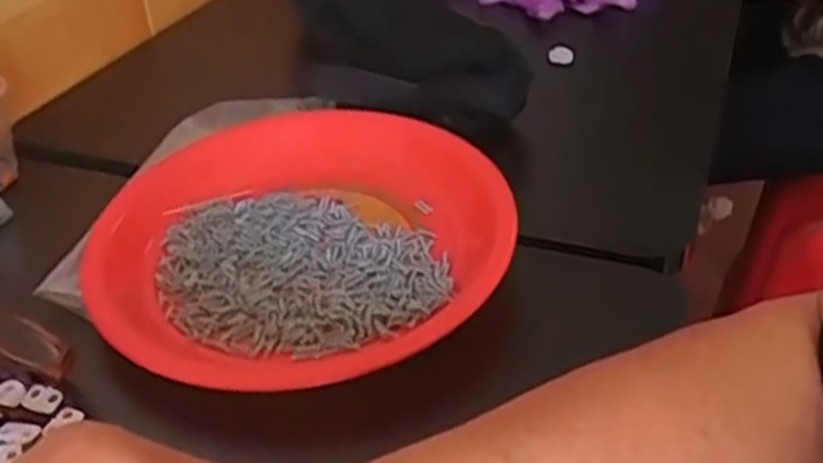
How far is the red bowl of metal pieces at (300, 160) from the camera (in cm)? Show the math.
Opposite edges: (83, 303), (512, 195)
Real span ≈ 24.7 cm
Span in the image = √((512 − 83)² + (303 − 195)²) = 442 px
Focal length ≈ 850 px
Depth = focal length × real span ÷ span in the image = 850 × 24.7 ÷ 442 = 47.5 cm
